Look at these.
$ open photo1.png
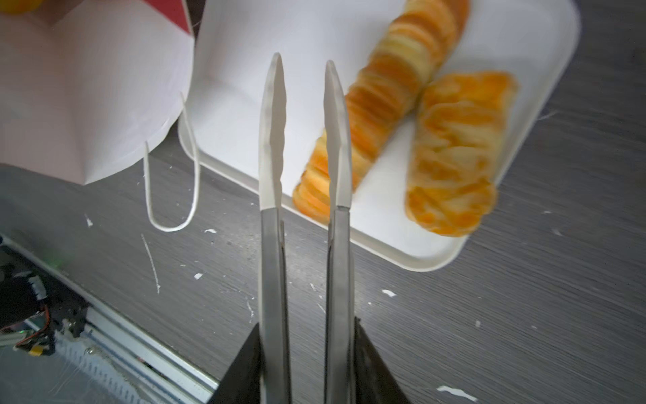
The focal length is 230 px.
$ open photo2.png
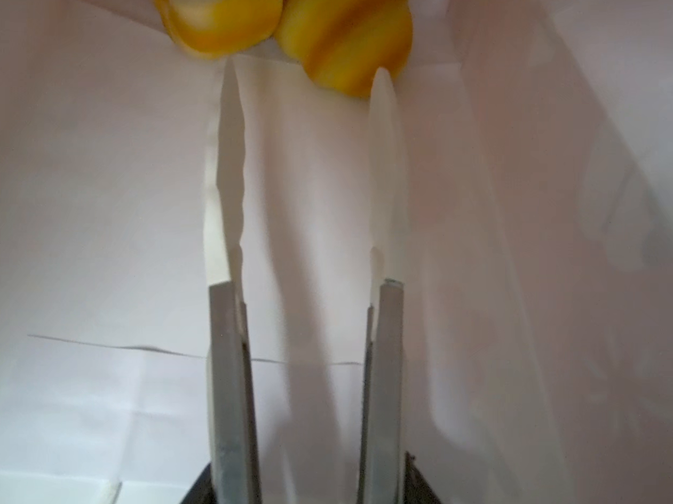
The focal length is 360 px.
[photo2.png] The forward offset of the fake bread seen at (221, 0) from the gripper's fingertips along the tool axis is 15 centimetres.
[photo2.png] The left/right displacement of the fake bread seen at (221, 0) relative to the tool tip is 4 centimetres left.
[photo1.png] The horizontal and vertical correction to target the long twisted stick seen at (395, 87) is 7 centimetres right and 8 centimetres up.
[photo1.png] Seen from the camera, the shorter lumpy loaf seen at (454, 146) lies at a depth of 16 centimetres.
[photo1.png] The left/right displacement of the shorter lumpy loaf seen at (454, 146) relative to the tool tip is 11 centimetres right.
